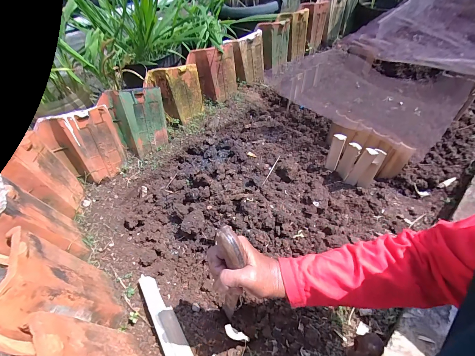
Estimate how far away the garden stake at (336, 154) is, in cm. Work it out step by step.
Edge pixels: (341, 134), (328, 169)
True size ≈ 11.8 cm
Size in pixels = √((341 - 328)² + (169 - 134)²) = 37 px
Focal length ≈ 240 px
Depth = focal length · true size / size in pixels = 240 · 11.8 / 37 = 76.5 cm
